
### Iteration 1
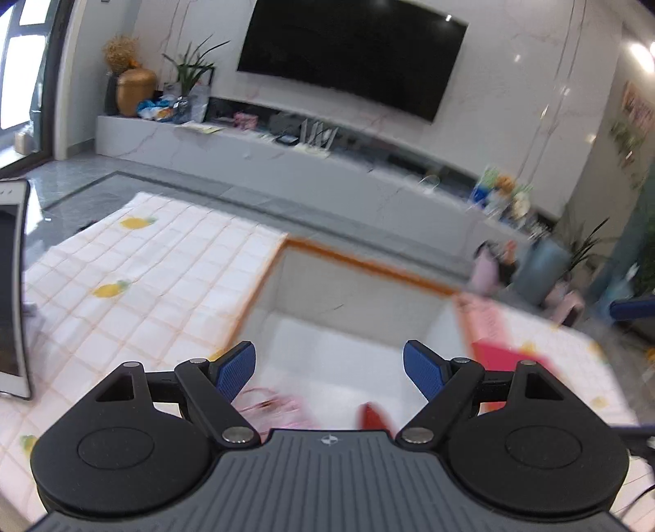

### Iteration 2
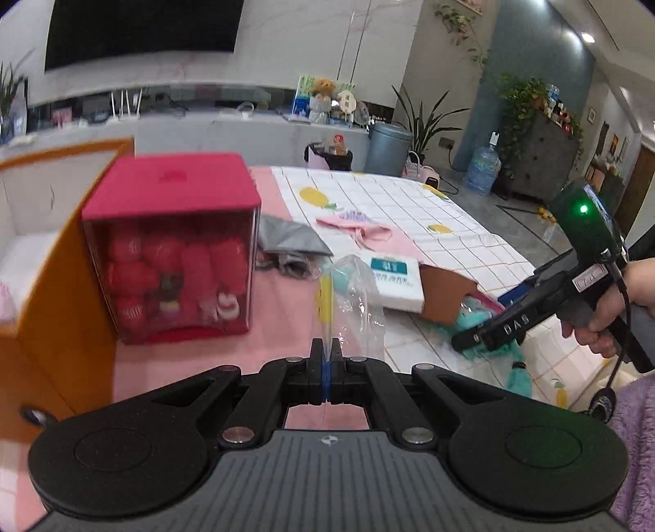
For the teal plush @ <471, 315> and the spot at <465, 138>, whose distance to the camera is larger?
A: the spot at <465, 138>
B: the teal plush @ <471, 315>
A
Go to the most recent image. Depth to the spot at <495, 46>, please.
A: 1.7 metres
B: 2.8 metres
A
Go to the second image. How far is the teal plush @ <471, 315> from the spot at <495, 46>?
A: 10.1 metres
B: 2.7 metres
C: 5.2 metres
B
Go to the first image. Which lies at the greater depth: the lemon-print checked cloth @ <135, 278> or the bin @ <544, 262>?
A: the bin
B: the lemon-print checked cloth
A
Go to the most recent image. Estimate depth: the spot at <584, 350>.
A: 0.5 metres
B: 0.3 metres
B
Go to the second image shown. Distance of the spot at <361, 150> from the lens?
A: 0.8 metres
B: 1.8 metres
B
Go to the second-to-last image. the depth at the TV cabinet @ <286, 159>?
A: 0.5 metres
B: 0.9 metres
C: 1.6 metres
C
